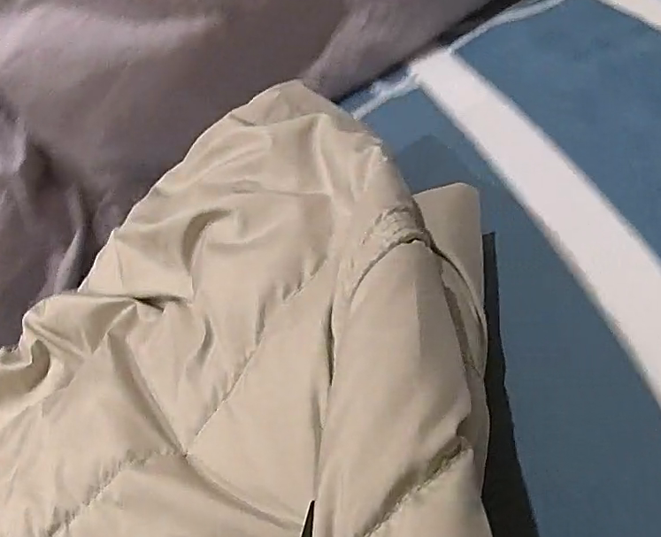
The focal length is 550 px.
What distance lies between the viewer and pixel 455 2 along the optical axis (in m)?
0.331

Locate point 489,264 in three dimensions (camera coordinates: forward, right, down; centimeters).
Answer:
(21.4, 6.4, -0.3)

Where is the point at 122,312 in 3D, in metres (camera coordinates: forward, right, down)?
(0.203, -0.082, 0.014)

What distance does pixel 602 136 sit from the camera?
220mm

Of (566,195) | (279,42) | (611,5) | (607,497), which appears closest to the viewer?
(607,497)

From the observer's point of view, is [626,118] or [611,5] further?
[611,5]

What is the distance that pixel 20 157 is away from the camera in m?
0.383

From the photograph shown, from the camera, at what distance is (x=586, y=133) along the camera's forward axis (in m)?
0.227

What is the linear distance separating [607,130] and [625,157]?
21 millimetres

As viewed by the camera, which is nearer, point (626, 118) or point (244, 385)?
point (244, 385)

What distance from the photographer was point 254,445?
0.430 feet

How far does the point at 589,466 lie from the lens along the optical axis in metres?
0.145

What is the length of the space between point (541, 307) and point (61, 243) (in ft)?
1.302

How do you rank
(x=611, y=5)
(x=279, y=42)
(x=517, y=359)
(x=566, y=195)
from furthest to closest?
1. (x=279, y=42)
2. (x=611, y=5)
3. (x=566, y=195)
4. (x=517, y=359)

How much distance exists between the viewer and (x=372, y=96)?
34.8 centimetres

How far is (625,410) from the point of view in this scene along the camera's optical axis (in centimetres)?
14.9

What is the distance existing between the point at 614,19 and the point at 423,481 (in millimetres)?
302

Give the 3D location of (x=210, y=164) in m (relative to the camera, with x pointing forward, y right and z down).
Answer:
(0.211, -0.048, -0.042)

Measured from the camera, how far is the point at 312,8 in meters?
0.324

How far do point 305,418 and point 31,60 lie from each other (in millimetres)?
345

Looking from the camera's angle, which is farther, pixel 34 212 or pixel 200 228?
pixel 34 212

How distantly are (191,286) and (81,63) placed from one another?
24.0 centimetres

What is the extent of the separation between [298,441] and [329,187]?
8.4cm
